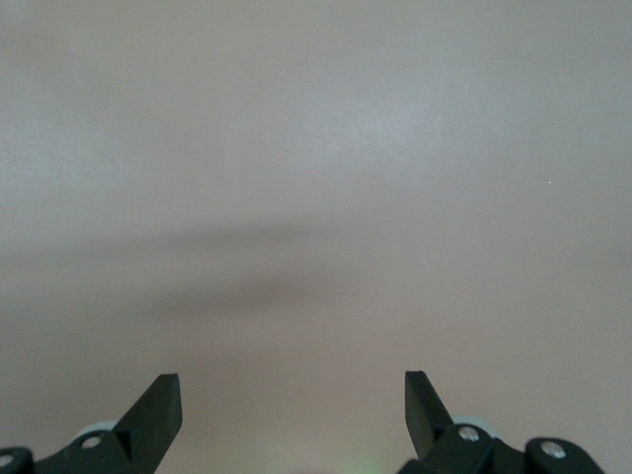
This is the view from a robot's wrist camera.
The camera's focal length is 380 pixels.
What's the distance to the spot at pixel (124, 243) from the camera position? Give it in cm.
That's 61.5 centimetres.
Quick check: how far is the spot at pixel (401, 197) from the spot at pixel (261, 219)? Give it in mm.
I'd say 222 millimetres.
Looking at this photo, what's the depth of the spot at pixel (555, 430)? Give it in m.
Estimated at 0.662 metres.
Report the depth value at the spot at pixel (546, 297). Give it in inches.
Its depth is about 24.4 inches.
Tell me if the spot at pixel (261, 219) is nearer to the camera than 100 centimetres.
Yes.
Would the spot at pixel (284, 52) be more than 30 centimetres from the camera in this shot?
Yes.
